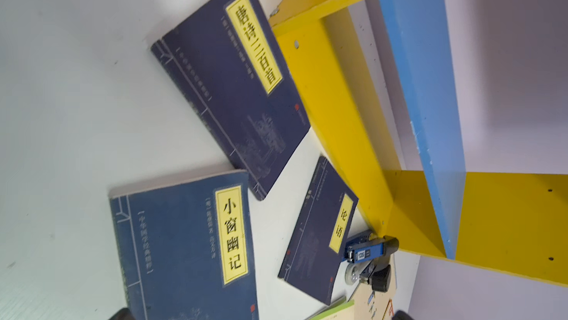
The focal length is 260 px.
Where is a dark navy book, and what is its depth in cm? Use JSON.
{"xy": [220, 56], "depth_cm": 26.4}
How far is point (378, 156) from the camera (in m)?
0.58
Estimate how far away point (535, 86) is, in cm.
51.7
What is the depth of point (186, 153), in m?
0.25
